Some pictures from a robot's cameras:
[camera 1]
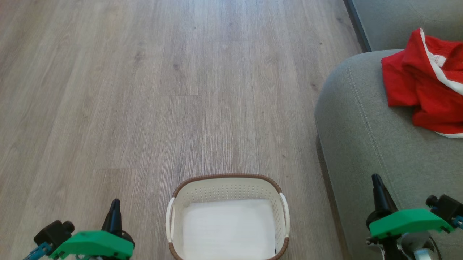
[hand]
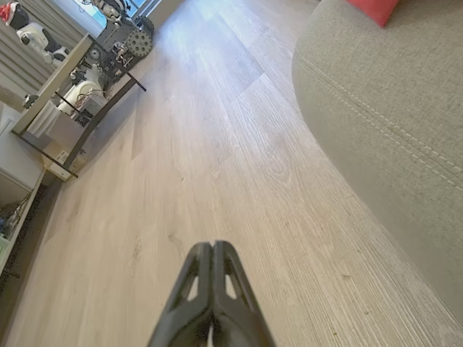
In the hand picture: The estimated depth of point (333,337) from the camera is 57 cm.
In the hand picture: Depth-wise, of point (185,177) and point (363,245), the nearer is point (363,245).
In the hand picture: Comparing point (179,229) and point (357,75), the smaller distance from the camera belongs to point (357,75).
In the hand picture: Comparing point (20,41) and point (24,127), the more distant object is point (20,41).
